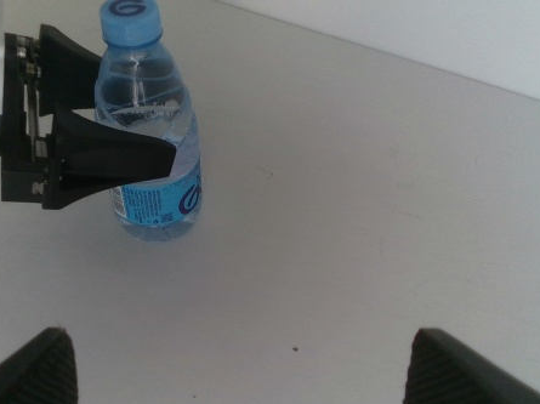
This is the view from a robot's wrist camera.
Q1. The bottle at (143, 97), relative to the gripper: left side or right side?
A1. left

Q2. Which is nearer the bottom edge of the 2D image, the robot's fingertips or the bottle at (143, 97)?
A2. the robot's fingertips

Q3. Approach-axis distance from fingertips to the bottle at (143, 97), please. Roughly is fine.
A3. 21 centimeters

